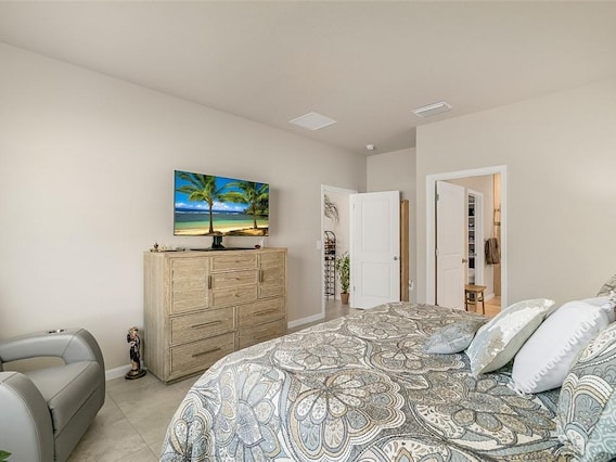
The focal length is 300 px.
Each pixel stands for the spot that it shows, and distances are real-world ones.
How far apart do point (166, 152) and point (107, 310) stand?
5.38 ft

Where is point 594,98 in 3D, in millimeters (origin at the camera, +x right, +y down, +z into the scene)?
(2796, -1295, 2779)

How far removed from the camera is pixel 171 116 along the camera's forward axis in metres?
3.23

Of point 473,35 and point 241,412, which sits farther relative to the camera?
point 473,35

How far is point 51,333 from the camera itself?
7.11ft

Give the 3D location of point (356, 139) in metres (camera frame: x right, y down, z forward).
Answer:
(0.75, -1.41, 4.56)

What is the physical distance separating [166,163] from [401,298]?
3.84 m

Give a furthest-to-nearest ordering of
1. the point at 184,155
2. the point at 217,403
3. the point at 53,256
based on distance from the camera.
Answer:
the point at 184,155 → the point at 53,256 → the point at 217,403

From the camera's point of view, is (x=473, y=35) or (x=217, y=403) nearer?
(x=217, y=403)

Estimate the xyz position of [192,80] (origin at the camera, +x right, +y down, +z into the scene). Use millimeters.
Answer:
(-1091, -1429, 2888)

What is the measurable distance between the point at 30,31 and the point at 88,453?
2.89 metres

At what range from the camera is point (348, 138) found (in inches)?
178

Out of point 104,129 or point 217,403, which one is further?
point 104,129

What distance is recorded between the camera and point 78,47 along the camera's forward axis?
7.88 feet

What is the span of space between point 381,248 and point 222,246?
271 centimetres

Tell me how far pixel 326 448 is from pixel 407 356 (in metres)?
0.68

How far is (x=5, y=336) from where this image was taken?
2.40 m

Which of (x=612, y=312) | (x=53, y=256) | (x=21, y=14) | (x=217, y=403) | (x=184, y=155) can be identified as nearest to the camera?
(x=612, y=312)

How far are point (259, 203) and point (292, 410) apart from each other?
114 inches

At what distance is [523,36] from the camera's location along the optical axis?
6.90ft

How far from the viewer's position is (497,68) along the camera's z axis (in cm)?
253

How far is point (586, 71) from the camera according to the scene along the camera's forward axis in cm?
257

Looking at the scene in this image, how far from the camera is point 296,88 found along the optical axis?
2988mm
